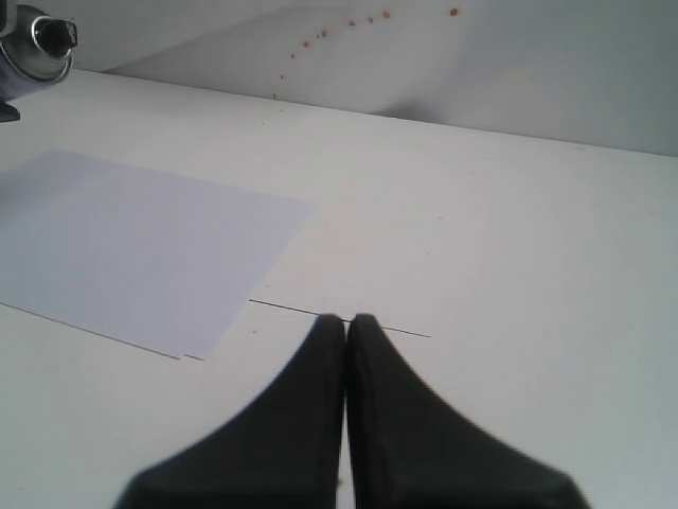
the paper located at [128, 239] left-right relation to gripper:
Left.
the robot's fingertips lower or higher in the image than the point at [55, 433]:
Higher.
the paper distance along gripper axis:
31.8 centimetres.
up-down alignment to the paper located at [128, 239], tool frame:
Down by 8.7 centimetres.
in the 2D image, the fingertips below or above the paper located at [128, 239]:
Below.
